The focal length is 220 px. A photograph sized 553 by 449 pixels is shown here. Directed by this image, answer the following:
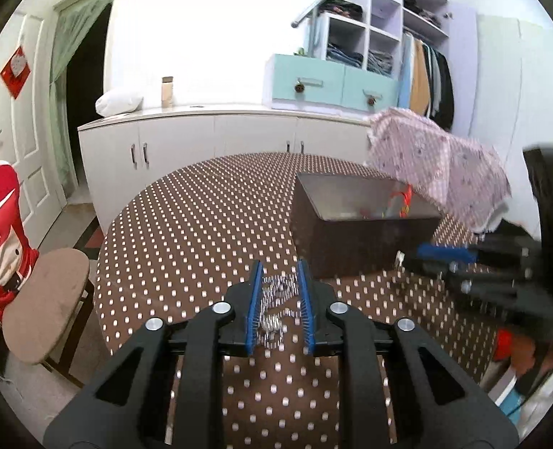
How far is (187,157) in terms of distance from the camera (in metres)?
0.926

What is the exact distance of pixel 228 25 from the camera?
0.908m

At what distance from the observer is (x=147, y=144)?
33.46 inches

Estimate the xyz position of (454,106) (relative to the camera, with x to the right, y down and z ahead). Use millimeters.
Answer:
(1168, -753, 935)

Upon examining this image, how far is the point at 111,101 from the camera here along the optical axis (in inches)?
33.38

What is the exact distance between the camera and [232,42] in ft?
3.225

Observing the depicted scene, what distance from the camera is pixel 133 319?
13.4 centimetres

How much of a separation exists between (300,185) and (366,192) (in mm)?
96

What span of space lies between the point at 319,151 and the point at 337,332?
1048mm

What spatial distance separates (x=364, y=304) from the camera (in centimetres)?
16.9

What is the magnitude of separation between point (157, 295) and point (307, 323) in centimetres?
13.9

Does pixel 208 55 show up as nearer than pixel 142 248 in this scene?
No

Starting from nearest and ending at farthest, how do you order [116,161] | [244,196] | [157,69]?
[244,196] → [116,161] → [157,69]

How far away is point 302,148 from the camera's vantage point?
100.0cm

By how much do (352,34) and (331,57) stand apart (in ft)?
1.048

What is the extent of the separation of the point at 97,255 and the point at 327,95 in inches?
63.45

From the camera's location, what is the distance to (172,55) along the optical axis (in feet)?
3.132

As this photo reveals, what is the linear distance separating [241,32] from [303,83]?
0.592 m

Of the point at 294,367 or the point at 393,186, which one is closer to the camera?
the point at 294,367

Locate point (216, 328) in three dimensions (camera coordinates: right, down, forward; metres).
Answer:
(-0.020, 0.036, 0.067)

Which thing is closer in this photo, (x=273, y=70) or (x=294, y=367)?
(x=294, y=367)

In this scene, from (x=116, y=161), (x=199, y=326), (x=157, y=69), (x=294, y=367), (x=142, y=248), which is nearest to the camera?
(x=199, y=326)

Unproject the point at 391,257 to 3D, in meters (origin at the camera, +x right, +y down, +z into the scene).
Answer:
(0.107, 0.033, 0.187)
